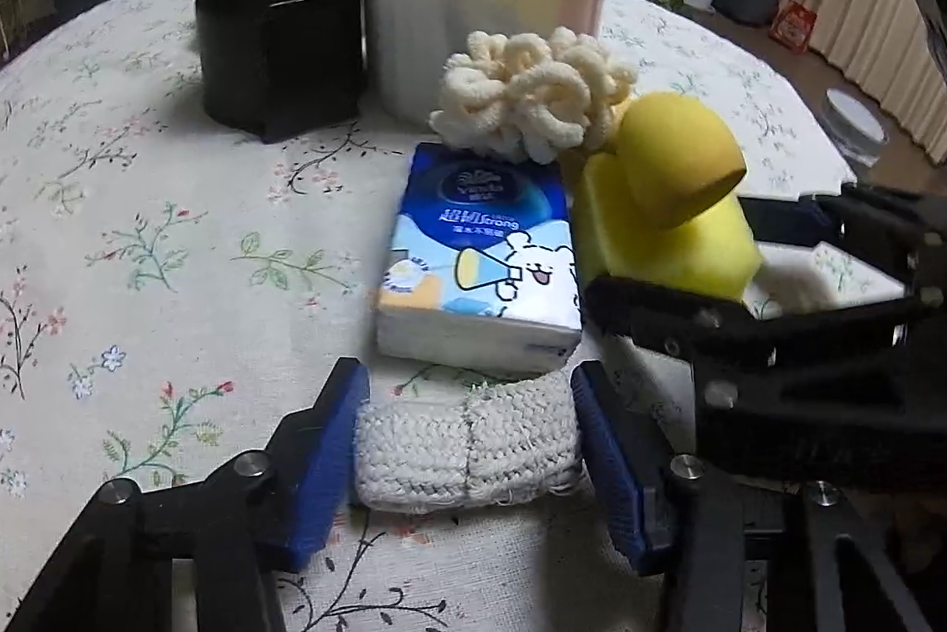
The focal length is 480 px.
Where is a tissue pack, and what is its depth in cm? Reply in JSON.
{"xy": [480, 288], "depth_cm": 12.1}
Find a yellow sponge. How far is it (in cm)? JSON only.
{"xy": [680, 154], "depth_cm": 12.4}
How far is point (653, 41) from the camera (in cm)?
34.3
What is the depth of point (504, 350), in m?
0.124
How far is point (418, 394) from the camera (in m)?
0.127
